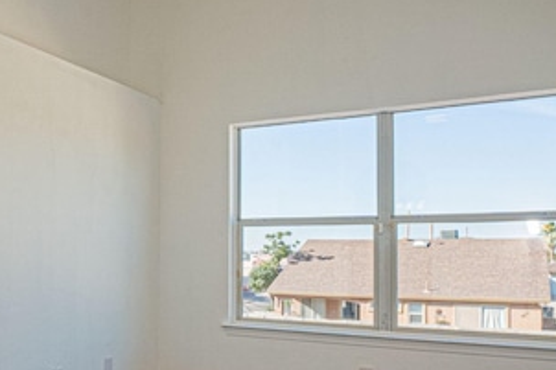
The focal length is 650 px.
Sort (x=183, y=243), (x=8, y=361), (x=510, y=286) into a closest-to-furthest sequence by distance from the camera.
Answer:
(x=8, y=361) → (x=510, y=286) → (x=183, y=243)

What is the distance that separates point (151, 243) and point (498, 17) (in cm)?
275

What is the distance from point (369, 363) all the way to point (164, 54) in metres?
2.76

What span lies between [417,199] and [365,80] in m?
0.86

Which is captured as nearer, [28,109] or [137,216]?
[28,109]

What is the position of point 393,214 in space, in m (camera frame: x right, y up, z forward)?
(0.73, -0.20, 4.33)

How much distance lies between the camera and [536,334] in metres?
3.95

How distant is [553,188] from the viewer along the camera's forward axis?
13.1 ft

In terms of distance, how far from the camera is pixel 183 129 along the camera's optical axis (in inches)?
195

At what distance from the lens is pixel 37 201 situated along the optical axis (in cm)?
371

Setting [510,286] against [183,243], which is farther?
[183,243]

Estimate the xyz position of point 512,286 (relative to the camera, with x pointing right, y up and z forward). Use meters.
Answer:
(1.37, -0.61, 4.03)

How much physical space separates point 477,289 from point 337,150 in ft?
4.17

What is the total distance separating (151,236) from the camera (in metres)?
4.84

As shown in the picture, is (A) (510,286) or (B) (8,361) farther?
(A) (510,286)

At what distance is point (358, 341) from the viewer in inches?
168

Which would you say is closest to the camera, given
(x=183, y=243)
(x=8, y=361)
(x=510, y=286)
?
(x=8, y=361)

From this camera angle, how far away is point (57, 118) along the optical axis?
392 centimetres

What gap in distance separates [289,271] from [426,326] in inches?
38.9

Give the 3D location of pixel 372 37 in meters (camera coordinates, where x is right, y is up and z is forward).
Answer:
(0.60, 0.95, 4.44)

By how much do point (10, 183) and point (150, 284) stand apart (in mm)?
1581

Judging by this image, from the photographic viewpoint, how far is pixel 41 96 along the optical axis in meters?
3.79

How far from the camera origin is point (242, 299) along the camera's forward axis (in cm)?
470
